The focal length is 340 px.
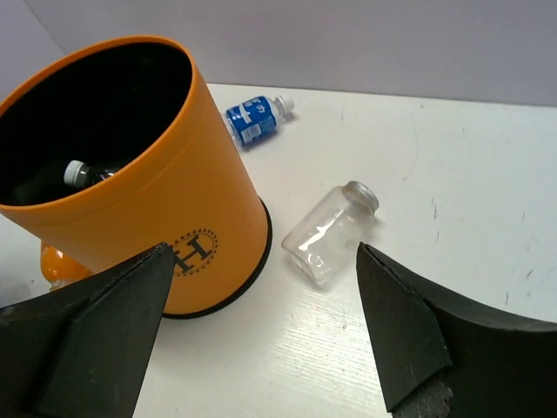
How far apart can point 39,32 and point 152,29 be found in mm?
299

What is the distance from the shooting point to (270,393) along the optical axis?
0.383 meters

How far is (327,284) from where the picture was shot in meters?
0.439

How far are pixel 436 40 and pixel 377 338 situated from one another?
0.521 meters

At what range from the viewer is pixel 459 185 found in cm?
47.6

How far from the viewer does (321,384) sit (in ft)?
1.237

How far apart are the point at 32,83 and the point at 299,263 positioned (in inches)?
14.25

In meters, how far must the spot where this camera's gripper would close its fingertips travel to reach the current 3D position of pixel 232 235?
0.239

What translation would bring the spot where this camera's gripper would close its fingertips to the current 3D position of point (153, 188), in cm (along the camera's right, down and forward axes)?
(-9.3, -3.7, 12.1)

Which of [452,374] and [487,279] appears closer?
[452,374]

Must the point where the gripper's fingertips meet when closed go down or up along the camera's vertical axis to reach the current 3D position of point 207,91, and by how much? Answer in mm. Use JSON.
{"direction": "up", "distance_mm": 130}

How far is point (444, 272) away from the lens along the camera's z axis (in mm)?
417

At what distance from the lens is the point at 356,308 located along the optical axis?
414 mm

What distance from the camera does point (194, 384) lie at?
40.4cm

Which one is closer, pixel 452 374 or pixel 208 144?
pixel 452 374

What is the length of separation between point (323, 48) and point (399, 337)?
57.1 centimetres

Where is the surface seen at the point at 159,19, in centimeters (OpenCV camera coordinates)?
(-22.5, -36.8, 63.8)

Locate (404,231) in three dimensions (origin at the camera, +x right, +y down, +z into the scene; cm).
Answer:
(16.9, 2.3, 45.7)

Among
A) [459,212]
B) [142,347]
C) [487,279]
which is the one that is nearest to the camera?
[142,347]

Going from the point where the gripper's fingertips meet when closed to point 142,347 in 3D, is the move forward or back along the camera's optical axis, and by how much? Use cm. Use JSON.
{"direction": "back", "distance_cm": 3.3}

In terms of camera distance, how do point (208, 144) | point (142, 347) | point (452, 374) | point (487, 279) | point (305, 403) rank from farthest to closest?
1. point (487, 279)
2. point (305, 403)
3. point (208, 144)
4. point (142, 347)
5. point (452, 374)

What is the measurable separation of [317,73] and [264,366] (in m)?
0.493

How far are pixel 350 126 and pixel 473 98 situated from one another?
202mm

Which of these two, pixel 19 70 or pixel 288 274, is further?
pixel 19 70

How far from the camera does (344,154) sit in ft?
1.806

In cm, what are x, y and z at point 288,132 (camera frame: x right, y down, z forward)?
(1.7, -14.3, 60.2)

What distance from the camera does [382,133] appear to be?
0.557m
